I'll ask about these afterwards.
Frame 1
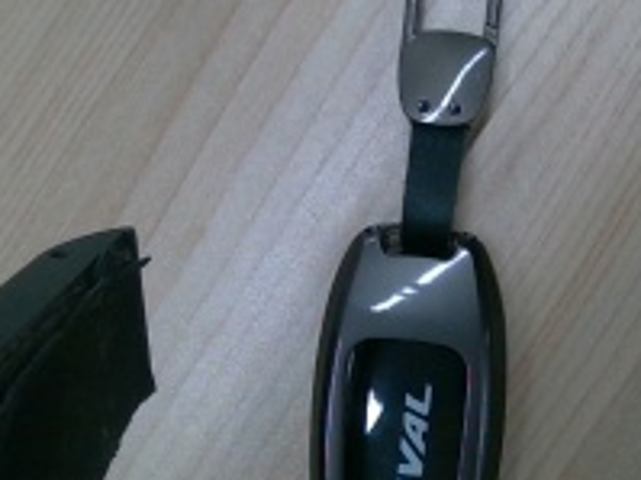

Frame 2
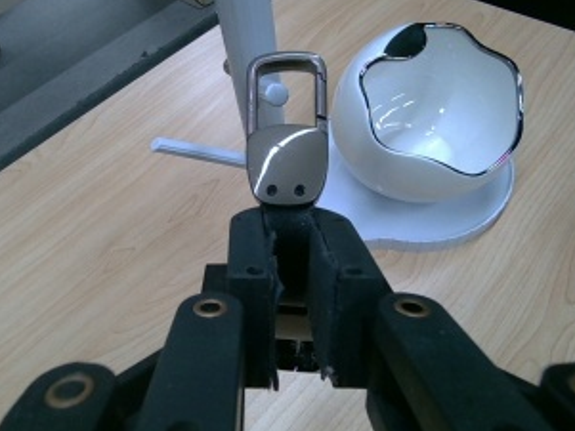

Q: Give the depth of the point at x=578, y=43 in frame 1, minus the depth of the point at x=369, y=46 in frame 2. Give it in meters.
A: -0.148
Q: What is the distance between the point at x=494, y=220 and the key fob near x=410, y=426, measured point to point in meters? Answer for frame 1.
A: 0.049
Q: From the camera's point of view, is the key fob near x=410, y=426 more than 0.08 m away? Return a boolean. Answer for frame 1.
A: true
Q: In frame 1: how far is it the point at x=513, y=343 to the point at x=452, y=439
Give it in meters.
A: 0.026
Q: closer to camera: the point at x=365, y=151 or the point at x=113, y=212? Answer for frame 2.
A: point at x=365, y=151
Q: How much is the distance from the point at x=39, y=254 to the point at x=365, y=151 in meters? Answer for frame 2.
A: 0.290
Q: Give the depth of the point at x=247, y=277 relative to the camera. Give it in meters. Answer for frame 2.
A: 0.079
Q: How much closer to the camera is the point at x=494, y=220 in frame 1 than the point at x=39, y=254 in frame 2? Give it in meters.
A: 0.189
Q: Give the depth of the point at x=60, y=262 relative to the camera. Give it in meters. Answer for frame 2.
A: 0.342
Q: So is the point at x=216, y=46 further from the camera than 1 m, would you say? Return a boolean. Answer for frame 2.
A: false
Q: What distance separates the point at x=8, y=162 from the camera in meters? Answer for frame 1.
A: 0.184
